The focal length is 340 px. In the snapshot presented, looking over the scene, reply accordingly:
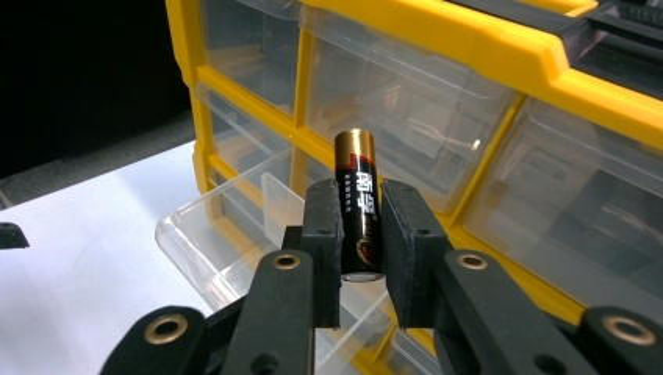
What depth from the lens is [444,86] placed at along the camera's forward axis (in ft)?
0.489

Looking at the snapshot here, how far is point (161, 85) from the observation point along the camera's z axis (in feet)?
4.462

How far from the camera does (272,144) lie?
0.256 metres

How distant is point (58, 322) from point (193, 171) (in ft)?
0.799

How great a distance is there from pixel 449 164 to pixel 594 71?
0.069 m

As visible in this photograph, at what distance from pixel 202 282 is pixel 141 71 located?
53.16 inches

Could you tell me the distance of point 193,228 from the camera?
20.7 cm

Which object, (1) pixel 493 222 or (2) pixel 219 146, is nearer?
(1) pixel 493 222

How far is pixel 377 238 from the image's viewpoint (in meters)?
0.099

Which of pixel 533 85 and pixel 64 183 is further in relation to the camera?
pixel 64 183

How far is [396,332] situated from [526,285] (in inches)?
4.55

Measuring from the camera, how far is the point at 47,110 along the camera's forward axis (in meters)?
1.122

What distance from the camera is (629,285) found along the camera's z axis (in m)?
0.140

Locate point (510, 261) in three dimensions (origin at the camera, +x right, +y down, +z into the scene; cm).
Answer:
(9.1, 3.8, 17.2)

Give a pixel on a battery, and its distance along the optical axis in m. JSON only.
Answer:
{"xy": [358, 205], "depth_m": 0.105}

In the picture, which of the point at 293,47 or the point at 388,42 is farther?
the point at 293,47

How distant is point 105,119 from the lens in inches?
50.54

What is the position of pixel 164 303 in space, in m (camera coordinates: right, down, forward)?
(-0.174, 0.123, 0.355)
